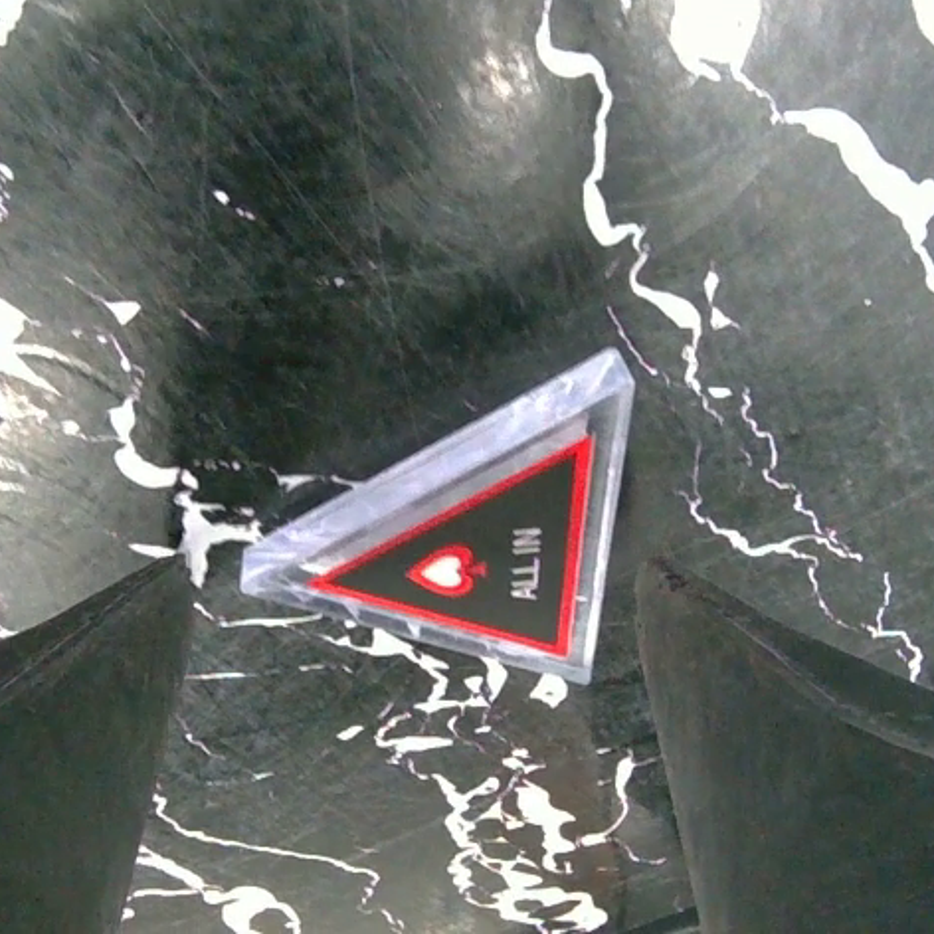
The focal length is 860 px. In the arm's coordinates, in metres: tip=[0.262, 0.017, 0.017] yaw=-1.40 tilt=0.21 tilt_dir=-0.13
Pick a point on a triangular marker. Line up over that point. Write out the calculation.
Triangular marker: at (454, 553)
Where the gripper would land: (377, 560)
Gap right in the image: about 0.013 m
Gap up in the image: about 0.001 m
Image right, in the arm's axes = (cos(yaw), sin(yaw)) = (cos(-1.40), sin(-1.40)) = (0.170, -0.985)
Image up, in the arm's axes = (-sin(yaw), cos(yaw)) = (0.985, 0.170)
Move = gap right * image right + gap up * image up = 0.013 * (0.170, -0.985) + 0.001 * (0.985, 0.170) = (0.003, -0.013) m
Goal = tip + move = (0.262, 0.017) + (0.003, -0.013) = (0.265, 0.004) m
Distance to move = sqrt(0.003^2 + (-0.013)^2) = 0.013 m
Lined up before the move (within 0.02 m)? 0.013 < 0.02, so yes
